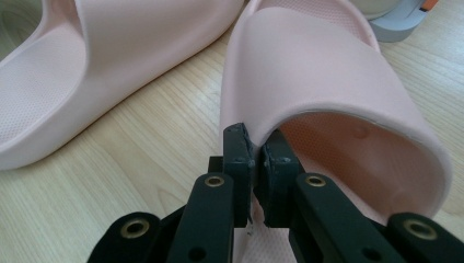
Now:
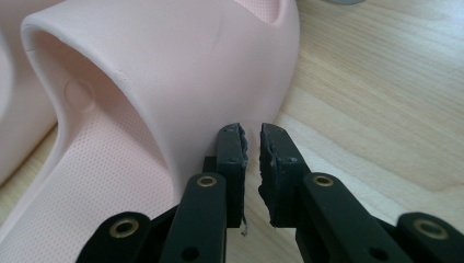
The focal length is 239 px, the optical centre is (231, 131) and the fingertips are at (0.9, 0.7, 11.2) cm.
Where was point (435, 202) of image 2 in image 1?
[448, 220]
